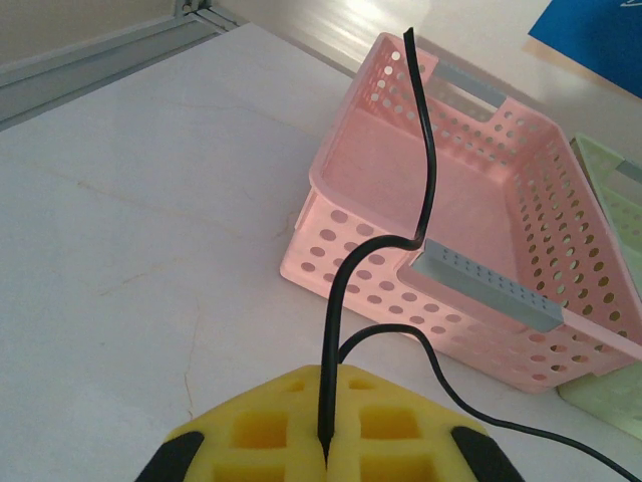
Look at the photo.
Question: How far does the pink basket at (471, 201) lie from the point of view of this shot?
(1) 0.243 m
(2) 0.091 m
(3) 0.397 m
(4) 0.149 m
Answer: (3) 0.397 m

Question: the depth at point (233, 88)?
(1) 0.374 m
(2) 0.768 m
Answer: (1) 0.374 m

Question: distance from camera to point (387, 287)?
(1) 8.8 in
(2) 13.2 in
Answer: (1) 8.8 in

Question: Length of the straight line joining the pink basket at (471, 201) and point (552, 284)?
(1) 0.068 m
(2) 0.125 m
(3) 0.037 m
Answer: (2) 0.125 m

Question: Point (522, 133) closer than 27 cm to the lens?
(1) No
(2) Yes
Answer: (1) No

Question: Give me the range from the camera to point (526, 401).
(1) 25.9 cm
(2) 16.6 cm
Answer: (1) 25.9 cm

